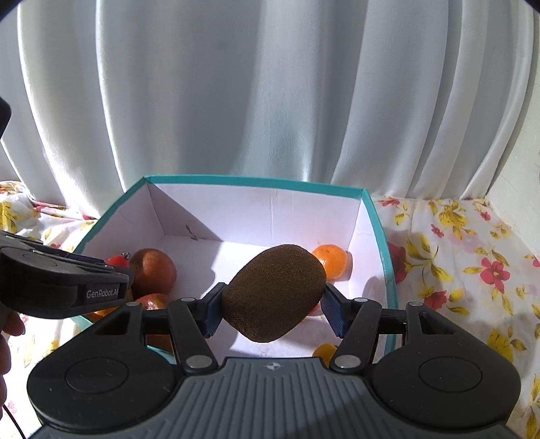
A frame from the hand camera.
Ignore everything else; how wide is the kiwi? Approx. 54 mm.
